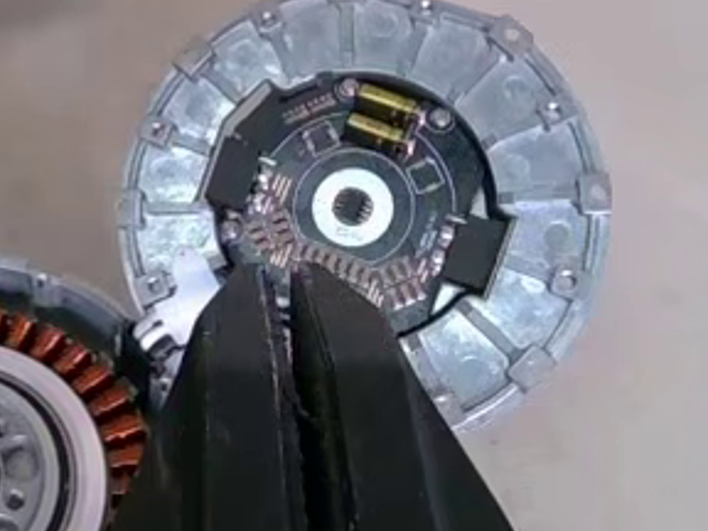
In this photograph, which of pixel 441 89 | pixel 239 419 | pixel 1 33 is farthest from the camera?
pixel 1 33

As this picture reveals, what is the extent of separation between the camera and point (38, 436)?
6.85 inches

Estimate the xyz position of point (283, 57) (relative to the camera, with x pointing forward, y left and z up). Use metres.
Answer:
(0.195, 0.014, 0.042)

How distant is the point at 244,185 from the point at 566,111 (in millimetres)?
62

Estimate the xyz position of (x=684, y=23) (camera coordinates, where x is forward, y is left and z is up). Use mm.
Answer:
(338, -108, 81)

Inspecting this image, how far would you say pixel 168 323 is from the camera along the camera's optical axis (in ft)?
0.609

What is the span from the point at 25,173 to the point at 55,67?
4.0 centimetres

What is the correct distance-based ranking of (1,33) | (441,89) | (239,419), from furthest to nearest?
(1,33) → (441,89) → (239,419)

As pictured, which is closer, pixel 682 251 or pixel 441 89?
pixel 441 89

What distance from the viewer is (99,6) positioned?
0.282 metres

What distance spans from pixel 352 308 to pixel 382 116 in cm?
10.9

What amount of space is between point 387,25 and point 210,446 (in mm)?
139

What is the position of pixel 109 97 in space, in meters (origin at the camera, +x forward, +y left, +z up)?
(0.262, 0.067, 0.046)

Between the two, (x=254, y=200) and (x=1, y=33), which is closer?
(x=254, y=200)

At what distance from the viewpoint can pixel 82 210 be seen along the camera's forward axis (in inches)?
9.37

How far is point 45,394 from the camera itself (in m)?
0.180

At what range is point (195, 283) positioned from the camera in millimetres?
186

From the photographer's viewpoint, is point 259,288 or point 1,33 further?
point 1,33

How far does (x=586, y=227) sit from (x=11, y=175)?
0.139 meters

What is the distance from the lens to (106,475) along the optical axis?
0.576 ft

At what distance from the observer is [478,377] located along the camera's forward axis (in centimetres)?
18.5

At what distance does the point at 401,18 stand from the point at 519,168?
1.48 inches

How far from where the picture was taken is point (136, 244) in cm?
19.1
